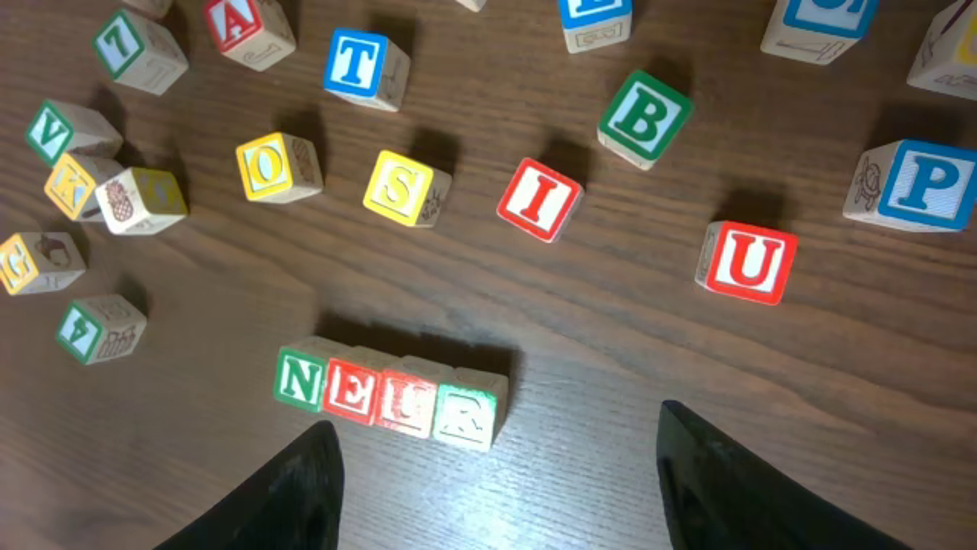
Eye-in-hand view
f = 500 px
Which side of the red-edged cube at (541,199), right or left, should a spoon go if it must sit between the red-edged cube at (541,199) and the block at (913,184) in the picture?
right
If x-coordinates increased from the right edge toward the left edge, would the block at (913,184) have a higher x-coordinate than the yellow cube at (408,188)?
no
